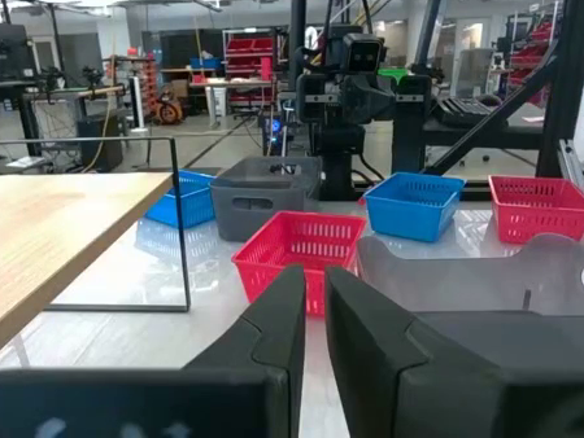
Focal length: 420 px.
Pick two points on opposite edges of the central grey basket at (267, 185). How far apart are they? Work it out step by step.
True span: about 18.7 cm
Edge pixels: (215, 212), (320, 166)
Span in the image = sqrt((320 - 215)^2 + (212 - 166)^2) = 115 px
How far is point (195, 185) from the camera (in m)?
0.716
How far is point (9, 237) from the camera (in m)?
0.286
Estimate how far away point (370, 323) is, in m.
0.072
